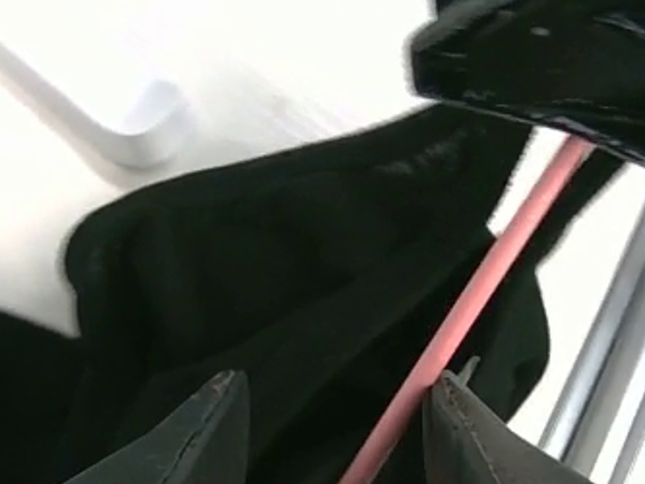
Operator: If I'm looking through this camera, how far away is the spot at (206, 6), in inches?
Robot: I'd say 12.3 in.
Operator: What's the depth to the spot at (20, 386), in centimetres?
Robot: Looks like 23.6 cm.
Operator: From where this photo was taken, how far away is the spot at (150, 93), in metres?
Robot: Roughly 0.273 m from the viewpoint.
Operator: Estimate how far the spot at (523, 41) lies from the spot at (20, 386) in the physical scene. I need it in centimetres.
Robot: About 19.0 cm apart.
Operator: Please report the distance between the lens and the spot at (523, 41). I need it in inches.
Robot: About 4.6 in from the camera.
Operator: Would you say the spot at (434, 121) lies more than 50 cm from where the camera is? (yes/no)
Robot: no
